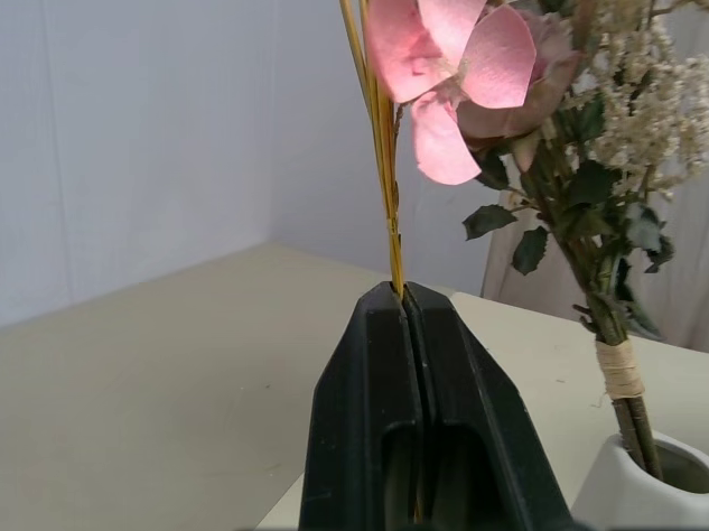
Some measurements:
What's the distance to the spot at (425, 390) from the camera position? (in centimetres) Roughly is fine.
Depth: 7 cm.
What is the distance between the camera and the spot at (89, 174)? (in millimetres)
514 mm, roughly.
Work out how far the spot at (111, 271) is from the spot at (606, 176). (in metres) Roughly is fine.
I'd say 0.58 m.
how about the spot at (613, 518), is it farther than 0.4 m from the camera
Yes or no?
no
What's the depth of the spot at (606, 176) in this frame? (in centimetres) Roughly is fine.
Somewhere near 14 cm.
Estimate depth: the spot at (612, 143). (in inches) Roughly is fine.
Roughly 5 in.
